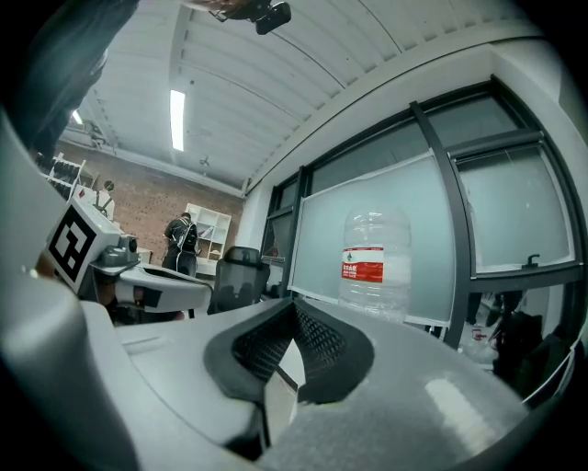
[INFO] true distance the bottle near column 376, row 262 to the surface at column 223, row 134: 8 feet
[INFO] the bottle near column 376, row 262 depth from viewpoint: 1 foot
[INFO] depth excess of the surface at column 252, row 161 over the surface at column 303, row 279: 3 feet
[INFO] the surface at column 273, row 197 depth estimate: 9 feet
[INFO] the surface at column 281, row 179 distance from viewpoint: 8 feet
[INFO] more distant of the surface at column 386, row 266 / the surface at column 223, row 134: the surface at column 223, row 134
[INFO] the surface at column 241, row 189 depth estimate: 11 feet
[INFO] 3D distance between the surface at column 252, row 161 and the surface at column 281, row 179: 2 feet
